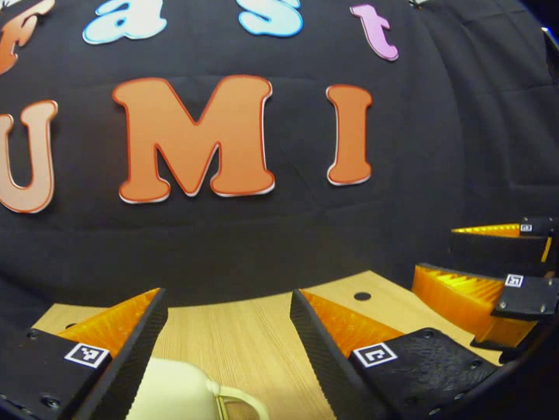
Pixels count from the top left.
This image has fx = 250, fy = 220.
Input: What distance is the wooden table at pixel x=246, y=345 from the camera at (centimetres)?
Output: That's 50.9 centimetres.
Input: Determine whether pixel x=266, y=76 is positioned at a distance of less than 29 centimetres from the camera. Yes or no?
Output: no
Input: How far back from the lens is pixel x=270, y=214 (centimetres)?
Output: I'd estimate 61.0 centimetres.
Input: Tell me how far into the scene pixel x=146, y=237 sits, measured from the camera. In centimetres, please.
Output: 53.1 centimetres.
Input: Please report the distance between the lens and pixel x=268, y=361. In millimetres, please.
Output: It's about 453 millimetres away.
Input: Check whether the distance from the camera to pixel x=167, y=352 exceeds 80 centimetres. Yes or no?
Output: no
